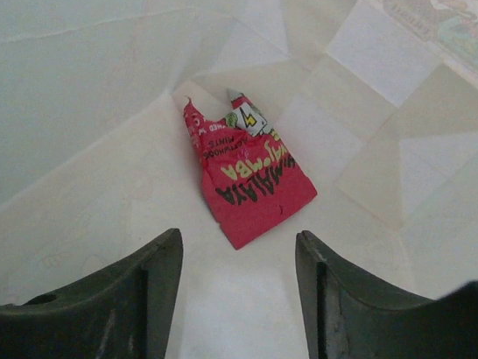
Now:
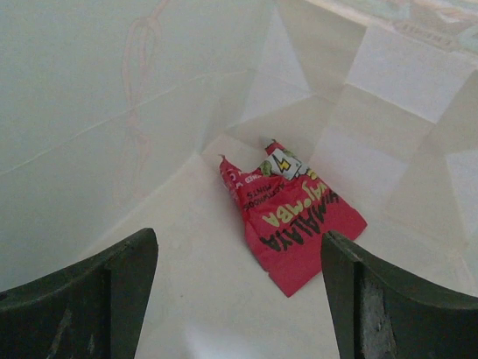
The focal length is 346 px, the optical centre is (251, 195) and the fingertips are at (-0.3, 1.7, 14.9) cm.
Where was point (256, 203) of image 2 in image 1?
[217, 153]
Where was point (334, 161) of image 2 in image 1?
[295, 129]
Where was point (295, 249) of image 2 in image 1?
[248, 205]
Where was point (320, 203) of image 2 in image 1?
[278, 165]
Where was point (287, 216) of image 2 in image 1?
[246, 172]
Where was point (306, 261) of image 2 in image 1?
[258, 218]
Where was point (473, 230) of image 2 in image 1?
[410, 212]
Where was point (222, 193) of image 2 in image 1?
[184, 139]
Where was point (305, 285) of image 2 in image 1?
[254, 240]
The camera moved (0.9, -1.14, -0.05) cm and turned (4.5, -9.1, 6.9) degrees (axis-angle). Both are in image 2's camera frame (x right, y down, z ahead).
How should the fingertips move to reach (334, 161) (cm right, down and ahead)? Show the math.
In image 1: (295, 129)
Lens distortion: small
Without the rotation = (295, 129) rotated by (-4.5, 9.1, -6.9) degrees = (345, 147)
Disparity in y = 147 − 161 = -14 px
Pixels from centre = 147 − 195 = -48 px
Depth = (focal length × move down − pixels from centre × move ahead) / disparity = (346 × (-1.14) − (-48) × (-0.05)) / (-14) = (-394.44 − 2.4) / (-14) = -396.84 / (-14) = 28.3 cm
Right of the camera = (x − centre x) × depth / focal length = (334 − 251) × 28.3 / 346 = 6.8 cm
Down from the camera = (y − centre y) × depth / focal length = (161 − 195) × 28.3 / 346 = -2.8 cm
Offset = (right, down, depth) − fingertips = (6.8, -2.8, 28.3) − (-0.3, 1.7, 14.9) = (7.1, -4.5, 13.4) cm
If I closed now, would that point be between the fingertips? no
